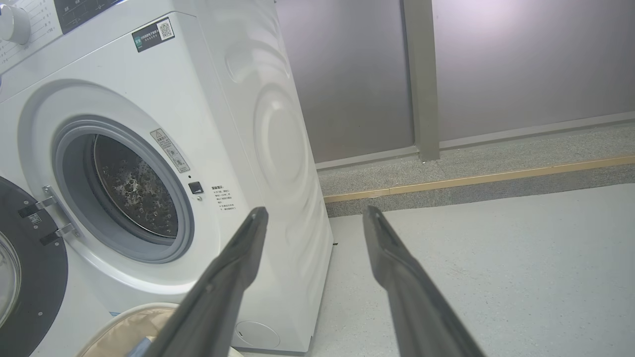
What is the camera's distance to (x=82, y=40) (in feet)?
1.176

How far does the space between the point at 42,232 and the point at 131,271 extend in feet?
0.647

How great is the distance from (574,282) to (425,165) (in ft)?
2.155

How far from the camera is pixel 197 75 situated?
0.341m

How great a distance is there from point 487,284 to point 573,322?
0.179 meters

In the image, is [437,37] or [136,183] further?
[437,37]

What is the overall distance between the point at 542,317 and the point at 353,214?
683 mm

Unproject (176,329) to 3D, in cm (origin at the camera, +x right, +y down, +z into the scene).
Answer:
(-3.5, 3.9, 6.0)

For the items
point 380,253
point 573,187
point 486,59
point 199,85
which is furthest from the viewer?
point 486,59

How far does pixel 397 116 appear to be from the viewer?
1178mm

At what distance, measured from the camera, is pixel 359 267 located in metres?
0.803

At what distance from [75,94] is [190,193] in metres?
0.251

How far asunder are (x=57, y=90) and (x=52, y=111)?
51mm

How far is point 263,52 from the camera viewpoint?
0.548 metres

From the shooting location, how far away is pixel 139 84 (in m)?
0.361

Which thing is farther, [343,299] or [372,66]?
[372,66]

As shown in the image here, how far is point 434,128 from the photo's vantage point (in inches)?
44.08

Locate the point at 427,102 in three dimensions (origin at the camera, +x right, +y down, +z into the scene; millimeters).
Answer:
(497, -331, 1084)

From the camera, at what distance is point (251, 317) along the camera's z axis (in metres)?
0.537

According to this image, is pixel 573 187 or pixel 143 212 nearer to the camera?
pixel 143 212

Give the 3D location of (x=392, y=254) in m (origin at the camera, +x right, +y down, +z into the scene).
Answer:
(0.026, 0.027, 0.084)

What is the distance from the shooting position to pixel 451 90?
1.102m

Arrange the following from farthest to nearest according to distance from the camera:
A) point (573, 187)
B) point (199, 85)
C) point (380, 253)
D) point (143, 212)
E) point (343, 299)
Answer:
point (573, 187) > point (343, 299) > point (143, 212) > point (199, 85) > point (380, 253)
